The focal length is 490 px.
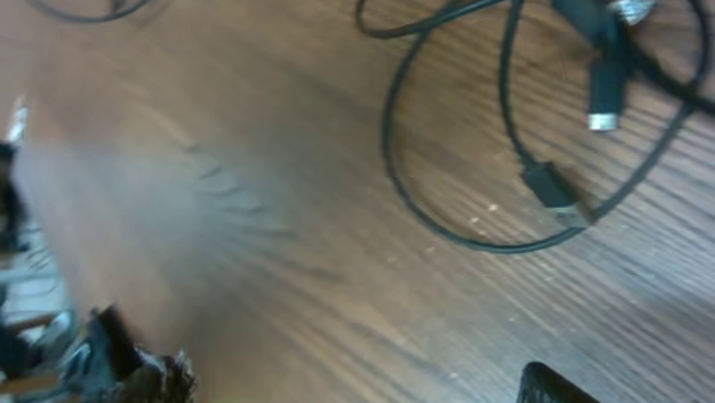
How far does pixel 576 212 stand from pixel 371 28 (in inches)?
5.91

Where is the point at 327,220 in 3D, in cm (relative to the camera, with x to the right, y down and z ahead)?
(-1.7, 1.1, 28.8)

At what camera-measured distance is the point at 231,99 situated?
0.361 metres

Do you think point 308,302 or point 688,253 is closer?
point 688,253

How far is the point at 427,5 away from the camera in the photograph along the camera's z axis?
0.812 ft

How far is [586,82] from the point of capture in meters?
0.194

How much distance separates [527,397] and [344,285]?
7.55 inches

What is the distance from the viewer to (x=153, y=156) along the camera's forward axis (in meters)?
0.438

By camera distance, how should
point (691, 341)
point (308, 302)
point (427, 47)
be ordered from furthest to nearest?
point (308, 302) → point (427, 47) → point (691, 341)

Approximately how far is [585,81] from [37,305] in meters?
3.780

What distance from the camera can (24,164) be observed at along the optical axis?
698 mm

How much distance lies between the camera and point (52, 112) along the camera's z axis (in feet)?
2.068

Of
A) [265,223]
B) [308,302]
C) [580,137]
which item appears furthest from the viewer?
[265,223]

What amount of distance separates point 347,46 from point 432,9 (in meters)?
0.058

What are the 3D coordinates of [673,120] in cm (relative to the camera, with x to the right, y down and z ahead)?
(11.3, -2.9, 17.5)

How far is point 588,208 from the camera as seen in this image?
19.3 centimetres

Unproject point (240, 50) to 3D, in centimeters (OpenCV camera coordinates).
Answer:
(-8.4, -10.9, 35.4)

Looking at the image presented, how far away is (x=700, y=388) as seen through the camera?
16.5 centimetres

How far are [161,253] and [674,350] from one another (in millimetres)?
374

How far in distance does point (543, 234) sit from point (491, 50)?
0.086 metres

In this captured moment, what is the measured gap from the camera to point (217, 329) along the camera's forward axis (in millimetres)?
359

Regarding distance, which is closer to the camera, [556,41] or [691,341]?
[691,341]

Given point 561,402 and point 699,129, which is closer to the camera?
point 561,402
